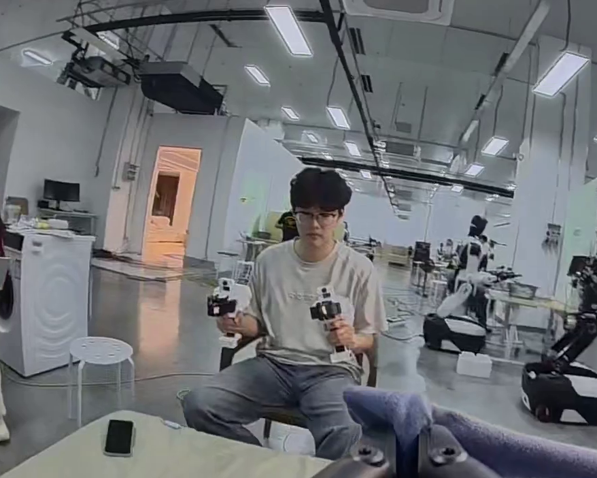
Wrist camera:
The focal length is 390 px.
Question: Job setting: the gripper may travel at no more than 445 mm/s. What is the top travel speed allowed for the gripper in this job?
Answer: The gripper may travel at up to 445 mm/s.

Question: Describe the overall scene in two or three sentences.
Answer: A person wearing glasses sits on a chair in a large, bright indoor workspace, holding a white and black device in each hand. A table is in the foreground, with a bluish cloth at the lower right. Robotic equipment, stools and desks are spread around the room behind.

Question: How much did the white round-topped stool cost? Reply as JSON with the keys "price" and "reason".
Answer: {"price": null, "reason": "The photo can't show what the stool cost."}

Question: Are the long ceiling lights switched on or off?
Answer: The ceiling lights are switched on.

Question: Give the depth of the point at (376, 15) relative to the camera.
Answer: 3.30 m

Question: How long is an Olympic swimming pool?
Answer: 50 metres

